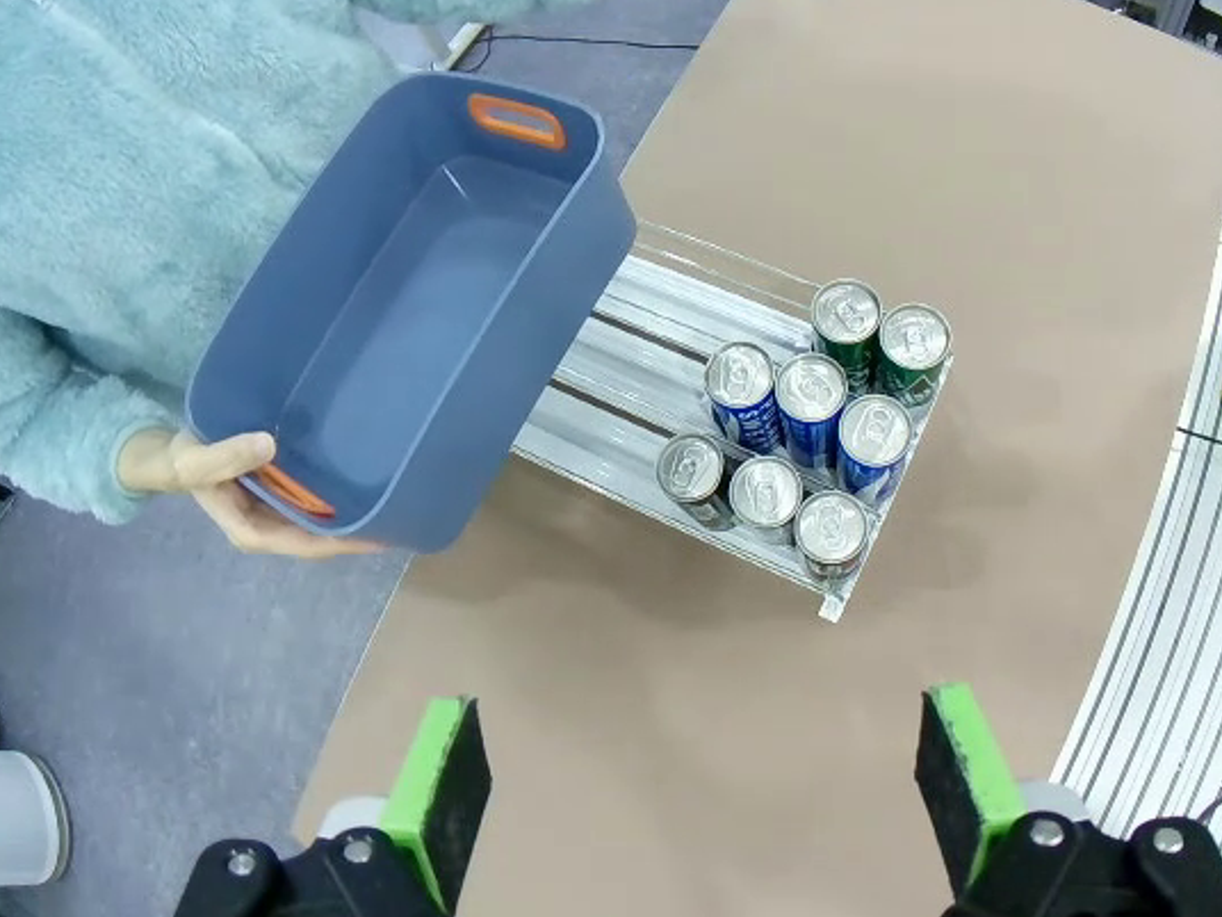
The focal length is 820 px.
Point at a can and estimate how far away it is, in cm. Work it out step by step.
Location: (808, 434)
Edge pixels: (780, 412), (840, 412)
Size in pixels = 840 − 780 = 60 px
Real size ≈ 4.1 cm
Distance = focal length × real size ÷ size in pixels = 820 × 4.1 ÷ 60 = 56.0 cm
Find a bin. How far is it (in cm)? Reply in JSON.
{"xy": [406, 311], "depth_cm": 58.3}
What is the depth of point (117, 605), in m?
1.755
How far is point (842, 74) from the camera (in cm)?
80.9
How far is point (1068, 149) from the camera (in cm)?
74.8
